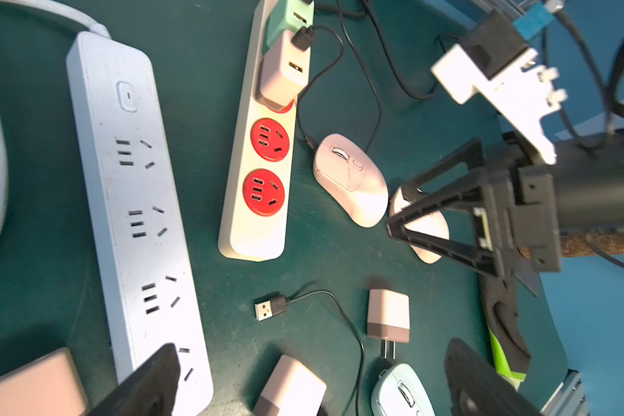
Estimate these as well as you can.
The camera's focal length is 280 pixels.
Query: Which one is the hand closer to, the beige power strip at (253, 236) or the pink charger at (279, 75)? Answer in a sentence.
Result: The beige power strip is nearest.
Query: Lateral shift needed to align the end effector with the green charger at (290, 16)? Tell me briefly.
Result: Approximately 1.7 centimetres left.
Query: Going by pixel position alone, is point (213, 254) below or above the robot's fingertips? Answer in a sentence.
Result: Point (213, 254) appears above the robot's fingertips in the picture.
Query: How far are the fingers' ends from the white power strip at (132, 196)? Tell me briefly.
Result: Close to 13.7 centimetres.
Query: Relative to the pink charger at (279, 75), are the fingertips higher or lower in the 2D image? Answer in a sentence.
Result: The fingertips are lower in the 2D image.
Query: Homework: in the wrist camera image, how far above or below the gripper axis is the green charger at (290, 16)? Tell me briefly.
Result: A correction of 9.9 centimetres up.
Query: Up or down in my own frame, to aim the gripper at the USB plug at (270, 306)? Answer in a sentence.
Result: For pointing at the USB plug at (270, 306), the required vertical shift in the gripper's own frame is down.
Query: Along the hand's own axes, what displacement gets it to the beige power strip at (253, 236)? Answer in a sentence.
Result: Go 4.3 centimetres left, 3.9 centimetres down and 10.9 centimetres forward.
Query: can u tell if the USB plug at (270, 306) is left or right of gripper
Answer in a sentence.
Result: It's left for the USB plug at (270, 306).
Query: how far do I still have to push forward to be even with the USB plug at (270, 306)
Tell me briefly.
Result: 10.2 centimetres.
